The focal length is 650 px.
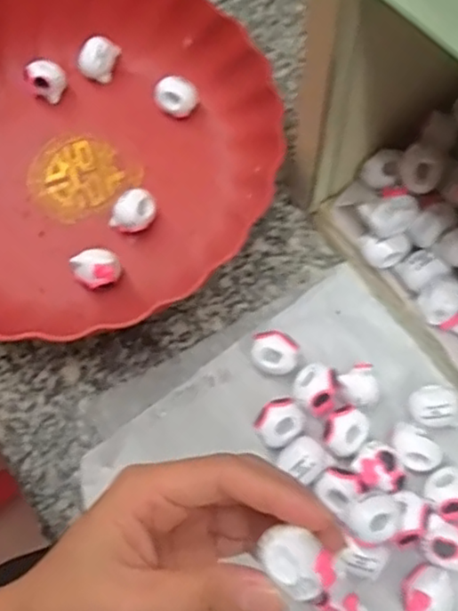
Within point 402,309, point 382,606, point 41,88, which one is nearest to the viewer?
point 382,606

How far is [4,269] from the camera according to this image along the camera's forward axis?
0.39 metres

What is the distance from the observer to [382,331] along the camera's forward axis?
0.36 meters

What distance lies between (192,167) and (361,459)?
0.20 metres

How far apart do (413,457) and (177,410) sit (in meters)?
0.12

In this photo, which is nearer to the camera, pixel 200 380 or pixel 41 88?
pixel 200 380

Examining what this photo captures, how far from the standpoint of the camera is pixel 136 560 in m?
0.23

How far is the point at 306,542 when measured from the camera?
0.711ft

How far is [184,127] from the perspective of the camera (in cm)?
42.3

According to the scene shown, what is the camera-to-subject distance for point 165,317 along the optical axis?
0.37 meters

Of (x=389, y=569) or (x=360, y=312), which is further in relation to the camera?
(x=360, y=312)

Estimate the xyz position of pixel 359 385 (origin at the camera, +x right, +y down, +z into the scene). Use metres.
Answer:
(0.065, 0.040, 0.324)

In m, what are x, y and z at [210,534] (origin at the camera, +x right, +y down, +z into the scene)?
(-0.007, 0.090, 0.259)

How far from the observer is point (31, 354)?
0.37 metres

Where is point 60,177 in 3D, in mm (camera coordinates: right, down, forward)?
(-107, -82, 409)

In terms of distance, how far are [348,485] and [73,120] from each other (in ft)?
0.96

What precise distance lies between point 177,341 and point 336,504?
122mm

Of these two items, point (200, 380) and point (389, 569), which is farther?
point (200, 380)

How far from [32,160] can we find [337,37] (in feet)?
0.78

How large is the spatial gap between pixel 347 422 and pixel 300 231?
122 millimetres

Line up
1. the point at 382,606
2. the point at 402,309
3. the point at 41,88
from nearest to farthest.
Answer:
the point at 382,606 → the point at 402,309 → the point at 41,88

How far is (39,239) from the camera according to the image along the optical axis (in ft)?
1.29

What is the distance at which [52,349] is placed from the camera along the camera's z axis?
0.37 metres
